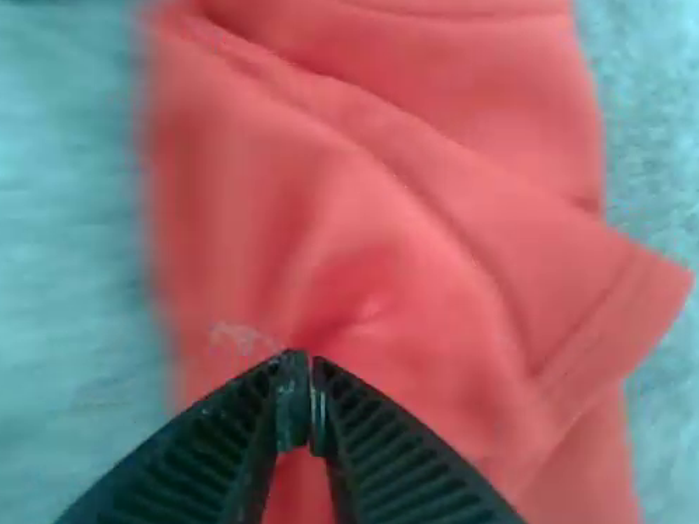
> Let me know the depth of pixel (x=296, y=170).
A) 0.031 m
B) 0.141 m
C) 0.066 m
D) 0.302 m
B
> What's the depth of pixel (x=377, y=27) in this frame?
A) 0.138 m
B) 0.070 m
A
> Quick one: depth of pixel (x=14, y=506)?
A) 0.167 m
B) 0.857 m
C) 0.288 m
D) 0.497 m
A
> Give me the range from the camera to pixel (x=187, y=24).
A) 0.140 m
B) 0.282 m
A
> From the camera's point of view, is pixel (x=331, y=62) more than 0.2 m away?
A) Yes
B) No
B
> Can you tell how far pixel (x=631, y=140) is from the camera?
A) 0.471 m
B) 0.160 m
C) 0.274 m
B
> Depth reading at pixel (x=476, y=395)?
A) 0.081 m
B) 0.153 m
B
